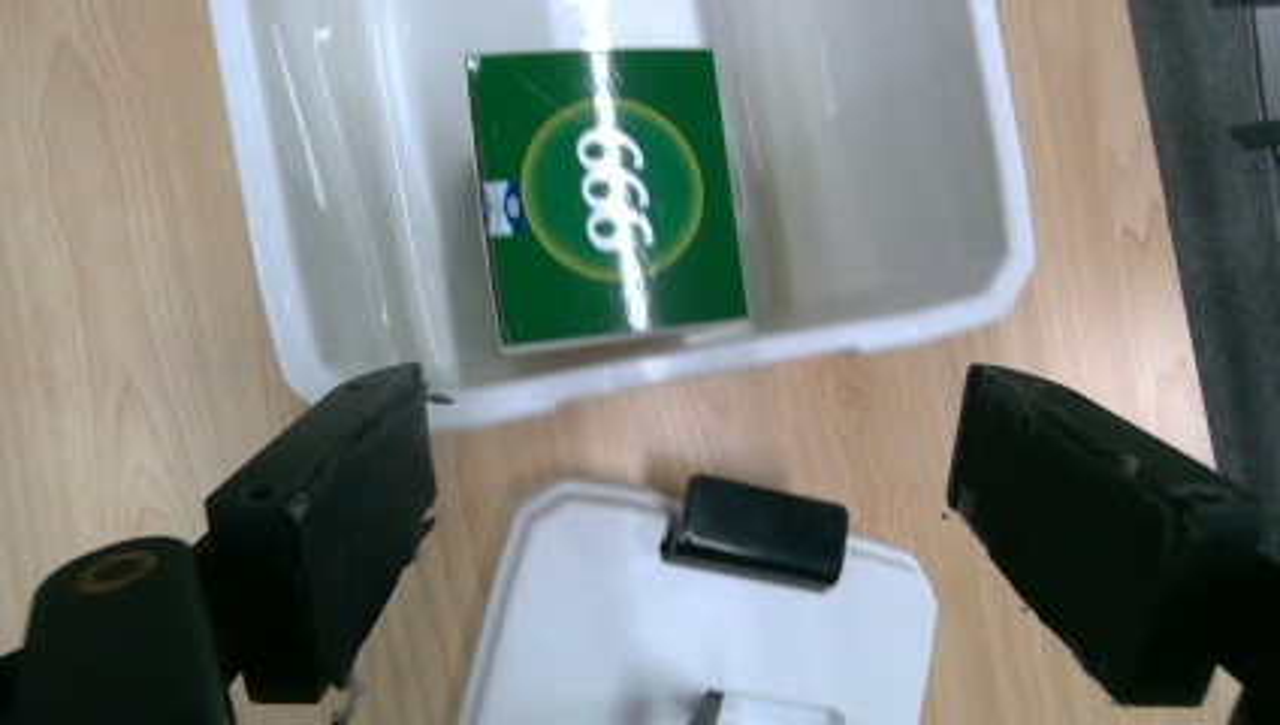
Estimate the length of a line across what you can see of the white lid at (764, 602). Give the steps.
Real size ~ 17.7 cm
Edge pixels: (487, 602), (934, 602)
Apparent size = 934 - 487 = 447 px
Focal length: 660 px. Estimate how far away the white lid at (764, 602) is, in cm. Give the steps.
Distance from the camera = focal length * real size / apparent size = 660 * 17.7 / 447 = 26.1 cm
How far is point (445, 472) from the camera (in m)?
0.26
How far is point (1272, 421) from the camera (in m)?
1.13
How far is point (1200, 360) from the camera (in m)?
1.10
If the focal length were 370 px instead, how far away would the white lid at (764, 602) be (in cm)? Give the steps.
Distance from the camera = focal length * real size / apparent size = 370 * 17.7 / 447 = 14.7 cm
